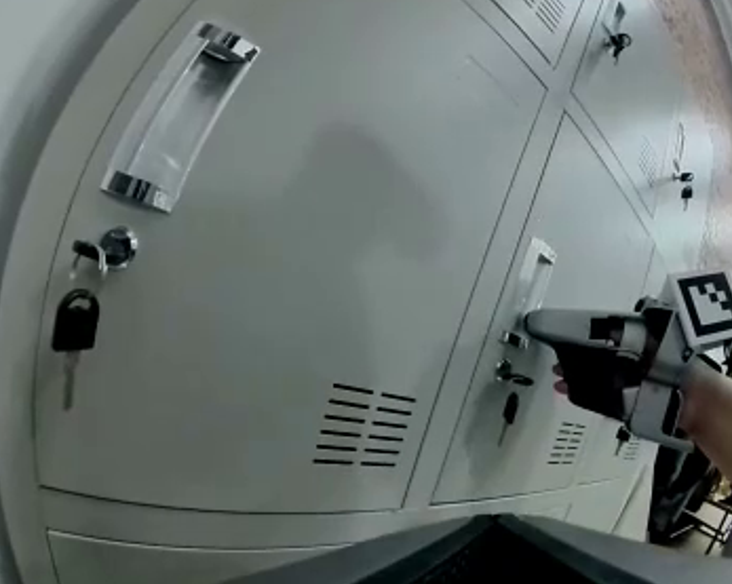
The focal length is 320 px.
Camera-to-point at (x=325, y=108) range?
[A] 8.0 inches
[B] 12.8 inches
A
What's the depth to the point at (x=707, y=315)?
[A] 6.0 inches
[B] 9.2 inches
A
Work out how far the point at (x=722, y=279) is from the camera's viewpoint.
[A] 9.0 inches
[B] 12.9 inches
[C] 6.2 inches
[D] 4.3 inches
C
